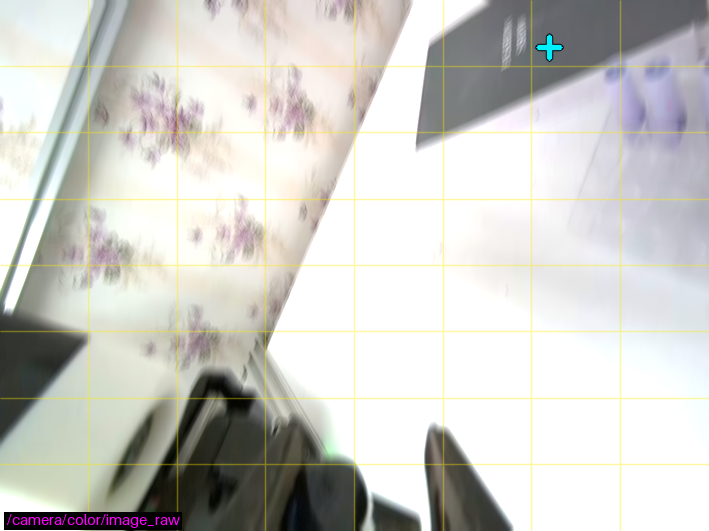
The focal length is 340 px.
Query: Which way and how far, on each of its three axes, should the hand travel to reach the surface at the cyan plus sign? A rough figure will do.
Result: 188 mm right / 112 mm up / 324 mm forward
